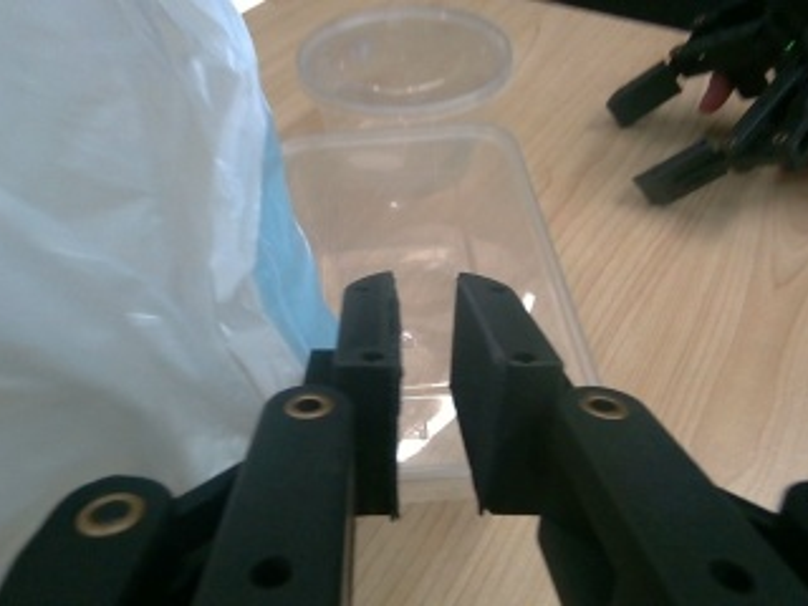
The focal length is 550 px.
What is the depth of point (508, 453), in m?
0.079
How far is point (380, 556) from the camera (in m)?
0.201
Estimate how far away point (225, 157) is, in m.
0.133
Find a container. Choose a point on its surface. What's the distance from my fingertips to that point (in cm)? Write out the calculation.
Where the fingertips would meet: pixel (420, 340), depth ≈ 11.4 cm
Container: pixel (405, 66), depth ≈ 35.4 cm
Ahead = object depth - fingertip depth = 35.4 - 11.4 = 24.0 cm
Right of the fingertips ≈ 1.1 cm
Down from the fingertips ≈ -16.1 cm
Distance = sqrt(ahead^2 + right^2 + down^2) = sqrt(24.0^2 + 1.1^2 + (-16.1)^2) = 28.9 cm
